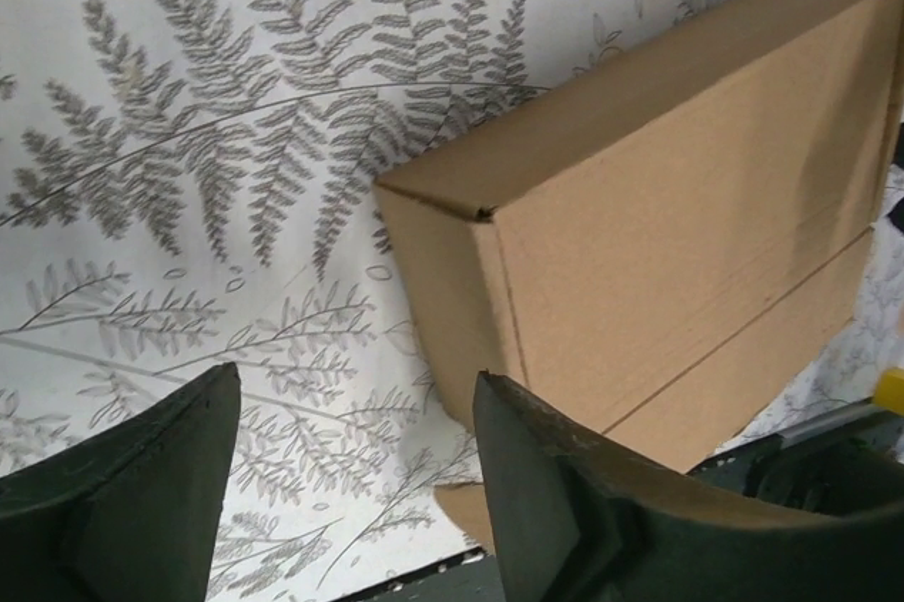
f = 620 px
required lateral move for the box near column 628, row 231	right
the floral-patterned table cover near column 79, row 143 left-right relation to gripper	left
